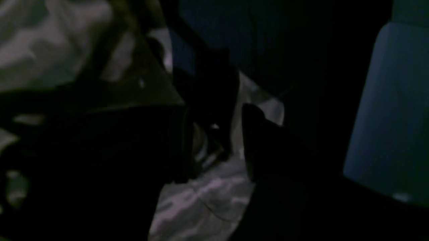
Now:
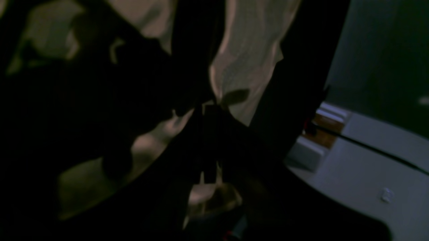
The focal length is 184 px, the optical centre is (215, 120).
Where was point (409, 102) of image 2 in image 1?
out of view
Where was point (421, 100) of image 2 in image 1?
out of view
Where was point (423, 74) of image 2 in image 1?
out of view
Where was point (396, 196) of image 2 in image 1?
out of view
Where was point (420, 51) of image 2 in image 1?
out of view
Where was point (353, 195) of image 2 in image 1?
out of view
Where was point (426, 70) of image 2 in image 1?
out of view
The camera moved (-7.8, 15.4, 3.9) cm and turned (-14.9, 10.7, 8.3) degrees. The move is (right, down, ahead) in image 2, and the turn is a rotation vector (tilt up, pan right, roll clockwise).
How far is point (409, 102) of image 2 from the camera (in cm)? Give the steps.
Match in image 1: out of view, so can't triangulate
Depth by eye ≈ 52.7 cm
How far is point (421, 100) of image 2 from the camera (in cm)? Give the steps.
Match in image 1: out of view, so can't triangulate
Depth by eye ≈ 50.6 cm
